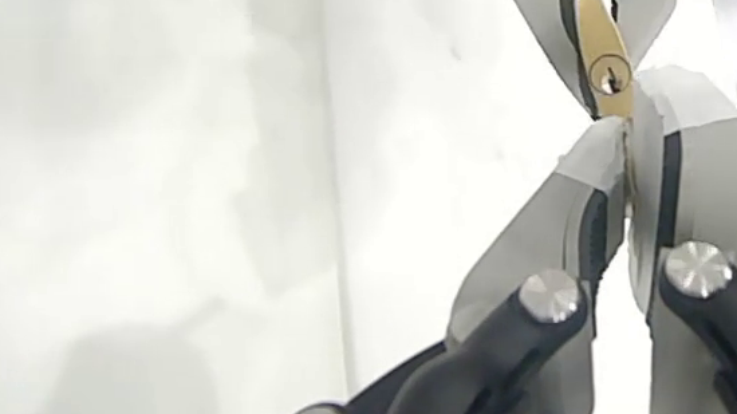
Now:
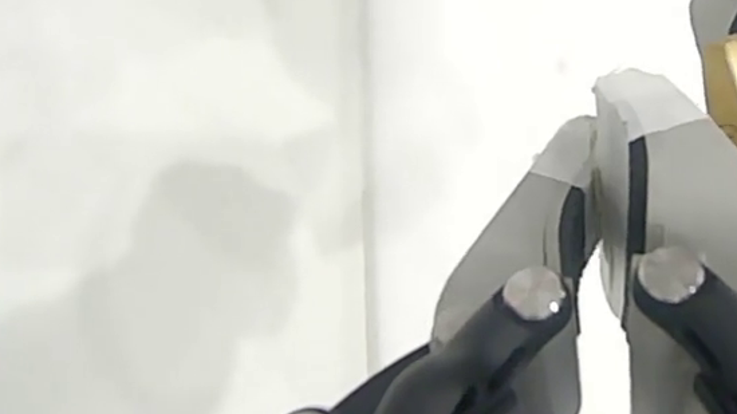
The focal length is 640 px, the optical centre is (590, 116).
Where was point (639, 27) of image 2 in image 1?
[565, 119]
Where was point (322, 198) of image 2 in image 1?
[303, 269]
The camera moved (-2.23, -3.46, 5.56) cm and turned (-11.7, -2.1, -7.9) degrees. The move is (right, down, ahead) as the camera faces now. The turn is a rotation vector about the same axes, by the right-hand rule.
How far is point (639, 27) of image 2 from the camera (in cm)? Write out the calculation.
Match in image 1: (565, 119)
Lens distortion: small
With the camera's turn undone = (565, 119) rotated by (11.7, 2.1, 7.9) degrees = (597, -15)
Parallax in x = 597 - 639 = -42 px
Pixels from centre = 597 - 590 = 7 px
Depth = (focal length * move right - pixels from centre * move ahead) / parallax = (640 * (-2.23) - 7 * 5.56) / (-42) = (-1427.2 - 38.92) / (-42) = -1466.12 / (-42) = 34.9 cm
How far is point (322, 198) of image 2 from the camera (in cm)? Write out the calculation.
Match in image 1: (303, 269)
Lens distortion: too large to triangulate
Depth ~ 21.1 cm
